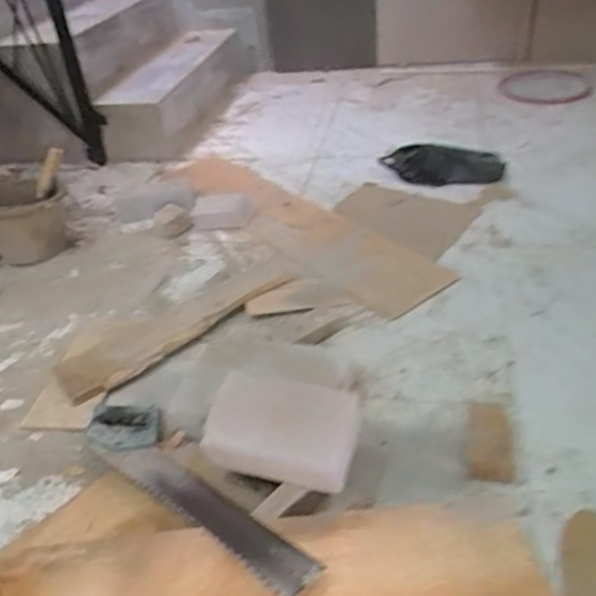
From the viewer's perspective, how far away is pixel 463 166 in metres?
1.592

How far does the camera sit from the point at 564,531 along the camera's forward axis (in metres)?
0.768

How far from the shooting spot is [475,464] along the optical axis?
34.27 inches

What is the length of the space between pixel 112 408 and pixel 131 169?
1083mm

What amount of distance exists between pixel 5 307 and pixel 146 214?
44.7 centimetres

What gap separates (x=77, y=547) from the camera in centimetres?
74.3

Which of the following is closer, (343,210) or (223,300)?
(223,300)

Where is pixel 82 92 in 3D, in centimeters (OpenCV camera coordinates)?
(-64.0, -61.0, 177.5)

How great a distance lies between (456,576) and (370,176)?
1.204 metres

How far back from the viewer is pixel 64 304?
53.30 inches

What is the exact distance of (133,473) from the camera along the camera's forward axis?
87.4 cm

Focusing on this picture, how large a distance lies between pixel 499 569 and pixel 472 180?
1.115m

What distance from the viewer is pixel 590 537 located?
75.8cm

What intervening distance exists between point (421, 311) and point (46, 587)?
2.613ft

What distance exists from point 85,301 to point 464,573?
39.73 inches

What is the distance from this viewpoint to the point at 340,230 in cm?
150.8

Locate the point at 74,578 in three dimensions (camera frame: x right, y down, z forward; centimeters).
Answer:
(-26.7, 33.5, 71.2)

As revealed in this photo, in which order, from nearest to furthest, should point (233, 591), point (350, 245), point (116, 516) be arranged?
point (233, 591) → point (116, 516) → point (350, 245)

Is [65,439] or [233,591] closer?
[233,591]

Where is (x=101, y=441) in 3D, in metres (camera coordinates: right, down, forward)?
(-0.310, 0.225, 0.940)

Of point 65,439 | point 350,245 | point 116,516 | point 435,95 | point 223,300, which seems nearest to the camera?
point 116,516

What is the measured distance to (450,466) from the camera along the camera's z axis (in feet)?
2.882
